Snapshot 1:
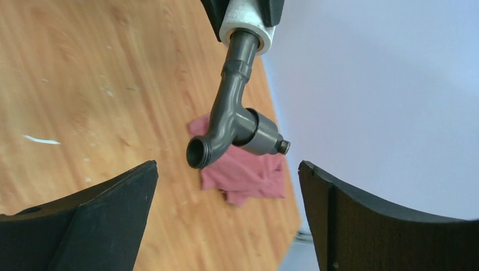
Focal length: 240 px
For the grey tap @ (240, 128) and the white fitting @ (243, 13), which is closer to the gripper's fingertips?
the grey tap
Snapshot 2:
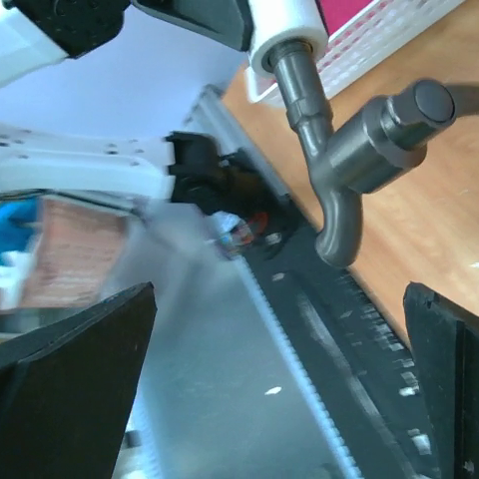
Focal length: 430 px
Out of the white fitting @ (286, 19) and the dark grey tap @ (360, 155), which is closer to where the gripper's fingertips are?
the dark grey tap
